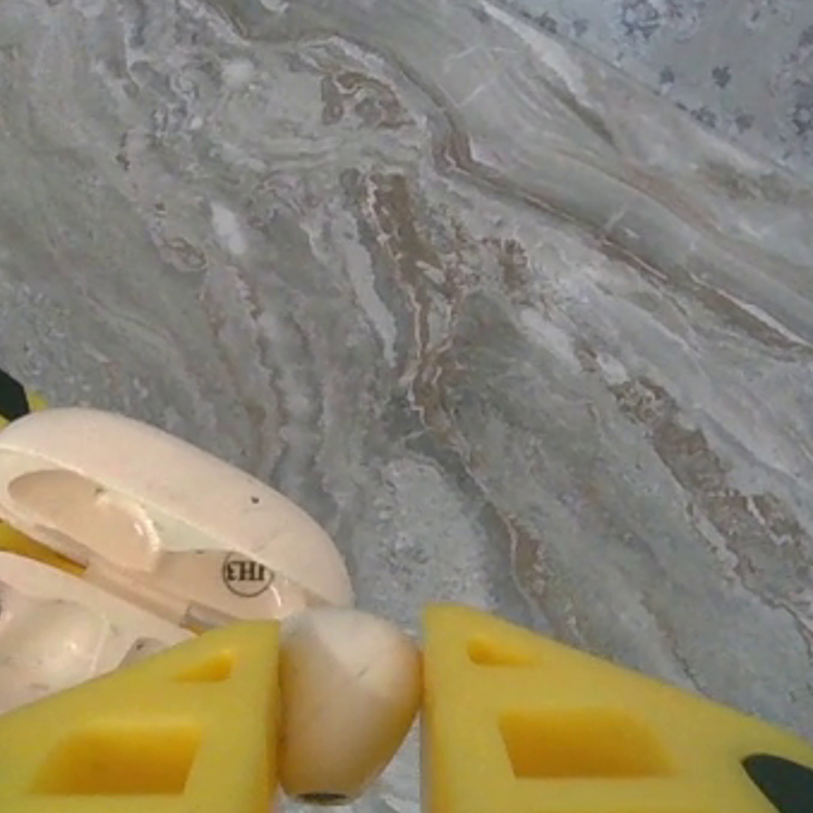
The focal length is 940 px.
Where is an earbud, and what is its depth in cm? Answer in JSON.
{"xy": [348, 663], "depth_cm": 8.6}
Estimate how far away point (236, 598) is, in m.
0.128
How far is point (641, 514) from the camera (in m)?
0.385
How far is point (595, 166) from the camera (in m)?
0.508
